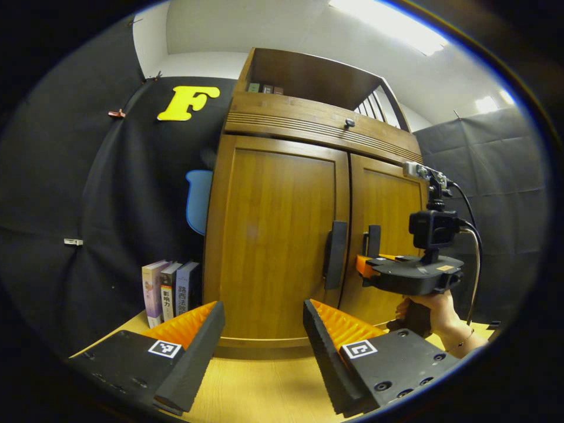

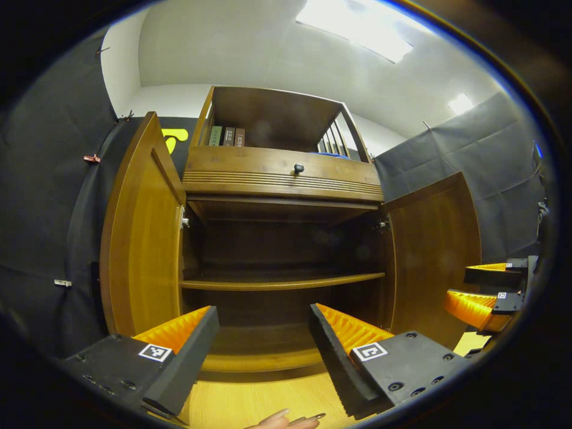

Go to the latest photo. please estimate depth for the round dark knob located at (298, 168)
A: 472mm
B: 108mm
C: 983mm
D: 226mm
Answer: A
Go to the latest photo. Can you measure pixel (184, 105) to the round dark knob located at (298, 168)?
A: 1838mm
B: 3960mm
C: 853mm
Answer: A
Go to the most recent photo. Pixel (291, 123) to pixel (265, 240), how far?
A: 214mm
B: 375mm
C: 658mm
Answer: C
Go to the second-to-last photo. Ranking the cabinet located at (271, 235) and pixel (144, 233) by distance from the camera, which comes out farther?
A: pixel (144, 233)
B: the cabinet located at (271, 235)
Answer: A
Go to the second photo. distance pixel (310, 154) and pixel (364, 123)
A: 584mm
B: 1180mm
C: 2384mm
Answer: C
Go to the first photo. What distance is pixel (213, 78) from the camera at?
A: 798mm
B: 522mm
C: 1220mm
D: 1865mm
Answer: A
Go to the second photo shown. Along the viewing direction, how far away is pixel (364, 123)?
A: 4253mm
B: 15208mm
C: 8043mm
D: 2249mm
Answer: D
